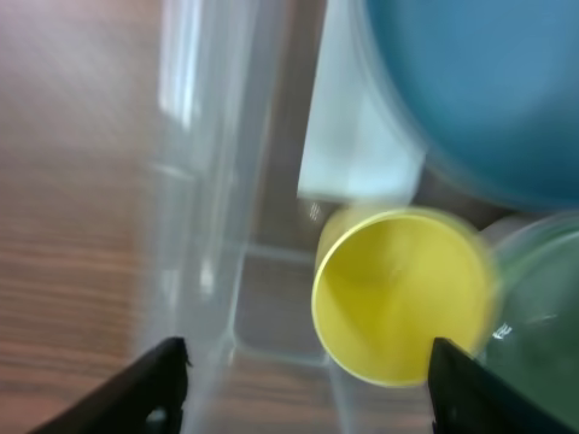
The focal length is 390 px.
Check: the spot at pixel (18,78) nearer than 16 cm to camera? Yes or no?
no
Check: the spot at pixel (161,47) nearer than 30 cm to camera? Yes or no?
yes
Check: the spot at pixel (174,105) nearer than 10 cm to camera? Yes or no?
no
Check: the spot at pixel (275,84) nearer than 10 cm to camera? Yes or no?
no
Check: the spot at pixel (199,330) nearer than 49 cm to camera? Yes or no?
yes
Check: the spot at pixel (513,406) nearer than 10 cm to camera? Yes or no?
yes
